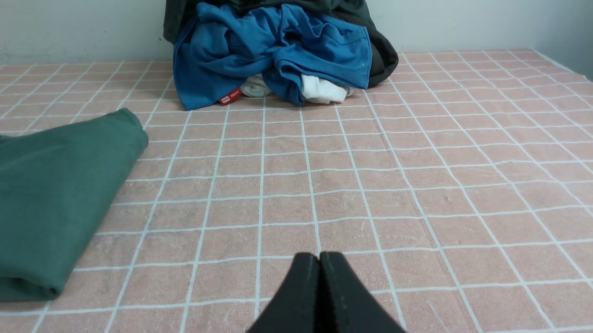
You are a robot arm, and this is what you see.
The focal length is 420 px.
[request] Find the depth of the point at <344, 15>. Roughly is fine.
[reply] Roughly 60 cm
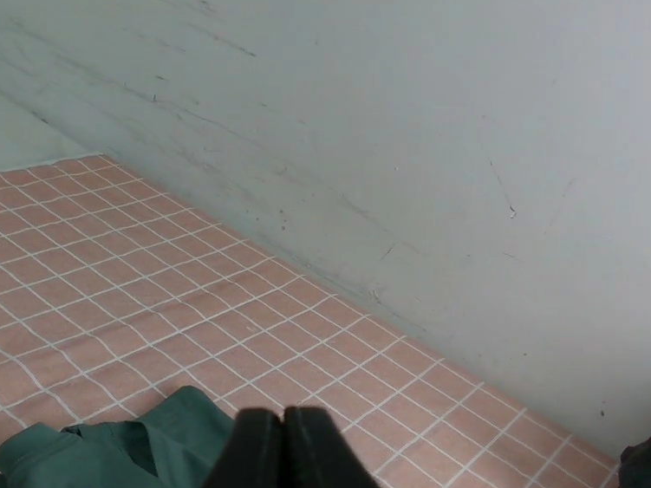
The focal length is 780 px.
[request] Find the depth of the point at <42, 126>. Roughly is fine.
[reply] Roughly 119 cm
